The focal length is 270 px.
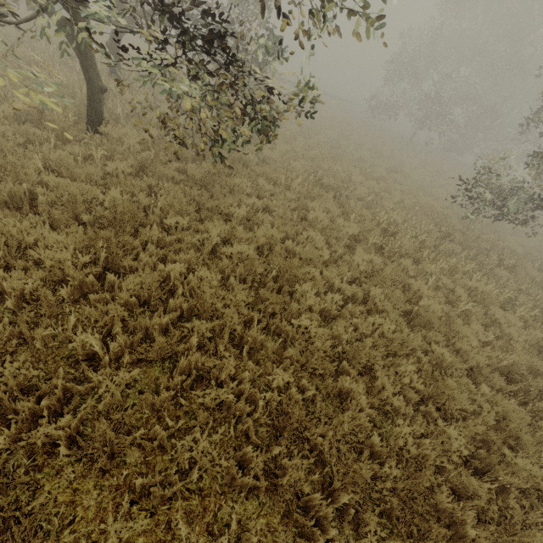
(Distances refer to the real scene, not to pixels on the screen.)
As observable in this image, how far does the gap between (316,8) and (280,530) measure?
6165 millimetres

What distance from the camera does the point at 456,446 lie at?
3719mm

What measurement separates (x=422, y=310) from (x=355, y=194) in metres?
6.17

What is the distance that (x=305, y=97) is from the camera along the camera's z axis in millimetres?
5195

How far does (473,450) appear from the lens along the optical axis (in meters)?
3.88

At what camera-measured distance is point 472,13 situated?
2538 cm

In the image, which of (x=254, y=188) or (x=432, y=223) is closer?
(x=254, y=188)

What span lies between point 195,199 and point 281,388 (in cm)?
506

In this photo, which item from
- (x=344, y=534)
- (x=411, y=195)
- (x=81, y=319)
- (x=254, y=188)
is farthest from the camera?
(x=411, y=195)

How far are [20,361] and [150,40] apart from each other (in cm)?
443

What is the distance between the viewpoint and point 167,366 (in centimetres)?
371

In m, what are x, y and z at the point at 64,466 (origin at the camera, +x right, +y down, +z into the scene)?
(-1.96, 1.85, 2.58)

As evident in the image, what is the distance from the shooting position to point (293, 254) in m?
6.57

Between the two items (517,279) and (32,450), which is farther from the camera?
(517,279)

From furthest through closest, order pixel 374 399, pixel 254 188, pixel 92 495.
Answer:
pixel 254 188 > pixel 374 399 > pixel 92 495

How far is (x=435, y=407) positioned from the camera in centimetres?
434

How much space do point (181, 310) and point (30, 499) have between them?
98.2 inches

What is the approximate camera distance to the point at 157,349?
3.51 meters

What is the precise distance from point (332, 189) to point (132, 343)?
29.6 feet

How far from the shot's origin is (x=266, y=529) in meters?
2.81

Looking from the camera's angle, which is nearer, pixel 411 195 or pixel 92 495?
pixel 92 495

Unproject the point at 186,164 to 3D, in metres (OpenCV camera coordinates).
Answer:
(-2.61, -3.28, 8.30)
